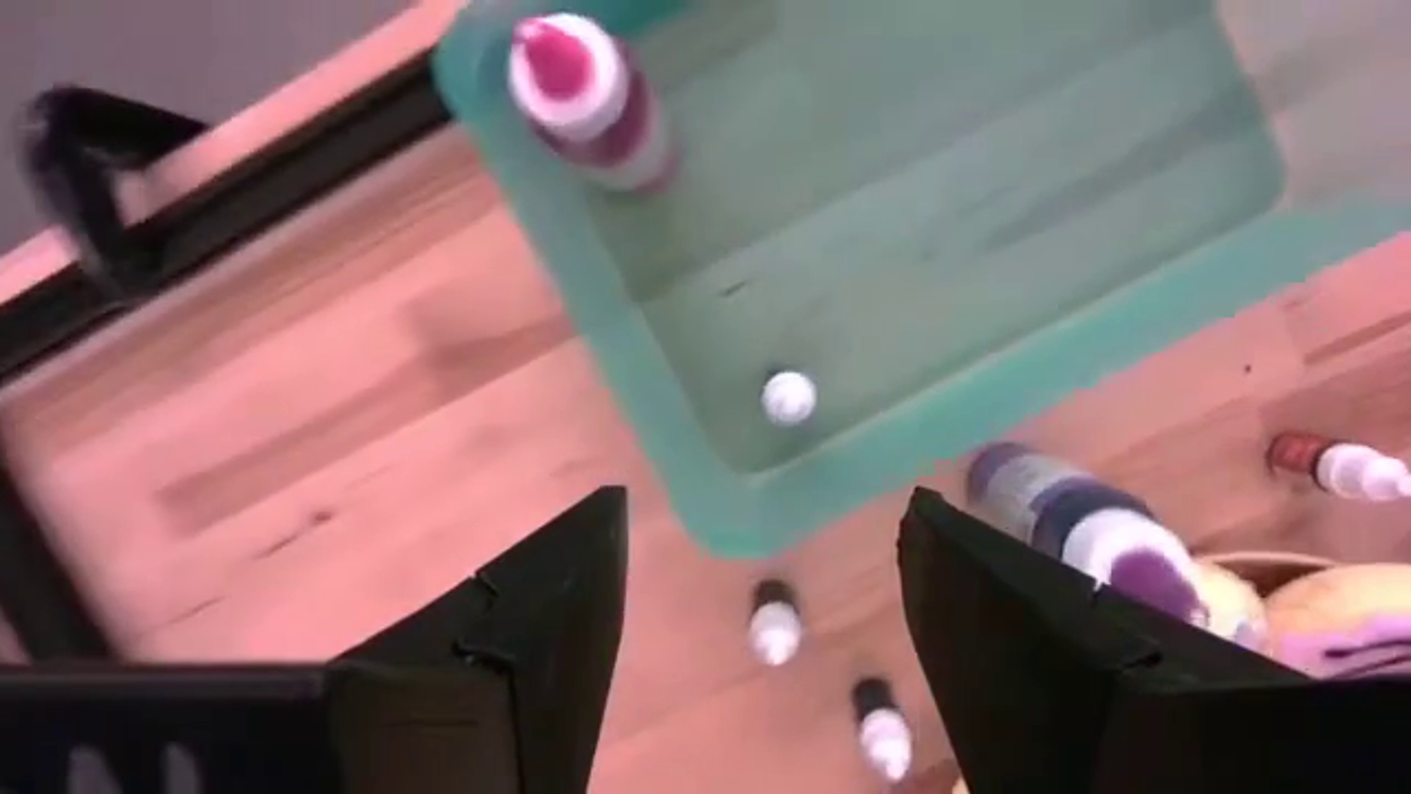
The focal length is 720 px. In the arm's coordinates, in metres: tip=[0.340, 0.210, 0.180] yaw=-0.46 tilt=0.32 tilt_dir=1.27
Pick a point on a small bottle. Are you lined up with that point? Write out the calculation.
Small bottle: at (580, 91)
Going straight down, the gripper lands at: (763, 439)
Gap right in the image ≈ -0.046 m
Gap up in the image ≈ 0.095 m
Image right, in the arm's axes = (cos(yaw), sin(yaw)) = (cos(-0.46), sin(-0.46)) = (0.896, -0.444)
Image up, in the arm's axes = (-sin(yaw), cos(yaw)) = (0.444, 0.896)
Move = gap right · image right + gap up · image up = -0.046 · (0.896, -0.444) + 0.095 · (0.444, 0.896) = (0.001, 0.106) m
Target = tip + move = (0.340, 0.210) + (0.001, 0.106) = (0.341, 0.316) m
Length of the move = √(0.001² + 0.106²) = 0.106 m
Lined up (within 0.02 m)? 0.106 ≥ 0.02, so no
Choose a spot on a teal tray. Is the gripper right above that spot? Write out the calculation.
Teal tray: at (962, 217)
Going straight down, the gripper lands at: (763, 439)
Gap right in the image ≈ 0.074 m
Gap up in the image ≈ 0.083 m
Image right, in the arm's axes = (cos(yaw), sin(yaw)) = (cos(-0.46), sin(-0.46)) = (0.896, -0.444)
Image up, in the arm's axes = (-sin(yaw), cos(yaw)) = (0.444, 0.896)
Move = gap right · image right + gap up · image up = 0.074 · (0.896, -0.444) + 0.083 · (0.444, 0.896) = (0.103, 0.042) m
Target = tip + move = (0.340, 0.210) + (0.103, 0.042) = (0.443, 0.252) m
Length of the move = √(0.103² + 0.042²) = 0.111 m
Lined up (within 0.02 m)? 0.111 ≥ 0.02, so no
